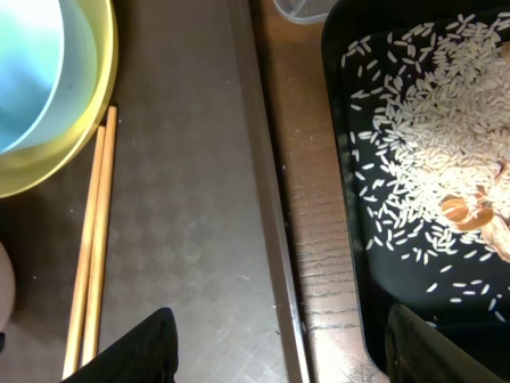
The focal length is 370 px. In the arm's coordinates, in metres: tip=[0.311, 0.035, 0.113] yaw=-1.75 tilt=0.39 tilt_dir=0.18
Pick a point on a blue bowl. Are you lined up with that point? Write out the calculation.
Blue bowl: pixel (6, 64)
Spot straight below the gripper: (305, 249)
Gap right in the image ≈ -0.185 m
Gap up in the image ≈ 0.111 m
Image right, in the arm's axes = (cos(yaw), sin(yaw)) = (cos(-1.75), sin(-1.75)) = (-0.178, -0.984)
Image up, in the arm's axes = (-sin(yaw), cos(yaw)) = (0.984, -0.178)
Move = gap right · image right + gap up · image up = -0.185 · (-0.178, -0.984) + 0.111 · (0.984, -0.178) = (0.142, 0.162) m
Goal = tip + move = (0.311, 0.035) + (0.142, 0.162) = (0.453, 0.197) m
Distance to move = √(0.142² + 0.162²) = 0.215 m
Lined up (within 0.02 m)? 0.215 ≥ 0.02, so no
